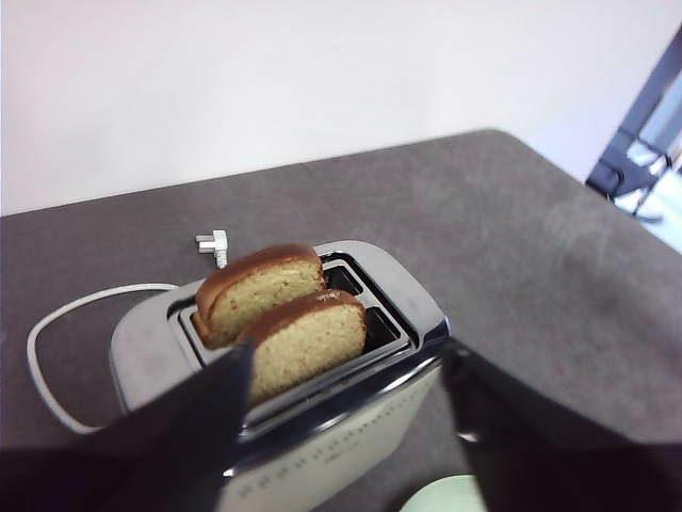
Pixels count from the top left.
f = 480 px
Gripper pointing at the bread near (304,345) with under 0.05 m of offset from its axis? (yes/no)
no

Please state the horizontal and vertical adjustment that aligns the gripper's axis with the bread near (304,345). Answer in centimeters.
3.0 cm to the left and 9.9 cm down

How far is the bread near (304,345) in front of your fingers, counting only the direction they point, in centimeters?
17.1 cm

